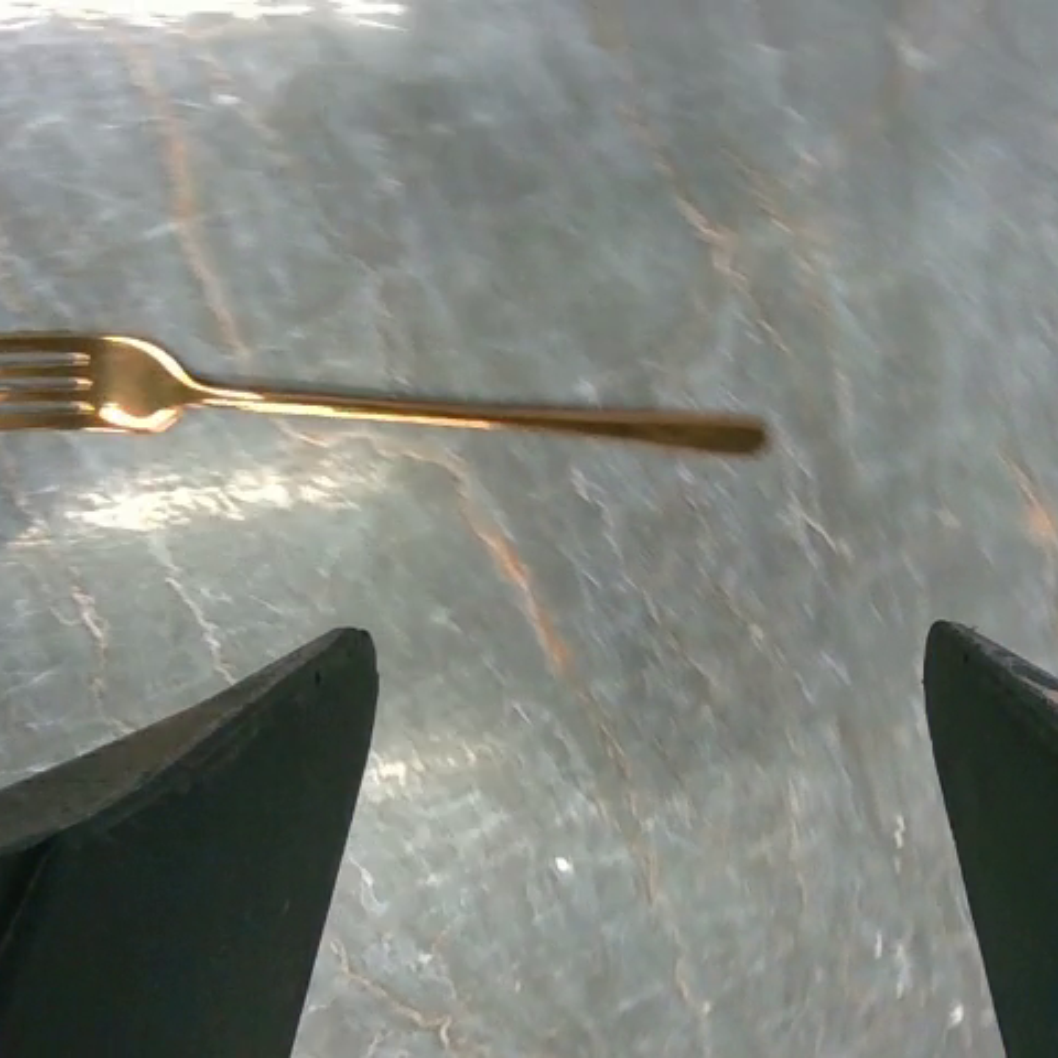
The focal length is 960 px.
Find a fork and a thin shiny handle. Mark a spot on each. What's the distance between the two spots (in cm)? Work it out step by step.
Fork: pixel (54, 380), depth: about 22.4 cm
Thin shiny handle: pixel (697, 430), depth: about 27.4 cm
Difference across the image: about 15.5 cm
Depth difference = 27.4 - 22.4 = 5.0 cm
Straight-line distance = sqrt(difference across the image^2 + depth difference^2) = sqrt(15.5^2 + 5.0^2) = 16.3 cm
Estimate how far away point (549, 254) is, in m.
0.242
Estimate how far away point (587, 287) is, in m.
0.248
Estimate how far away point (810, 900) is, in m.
0.369
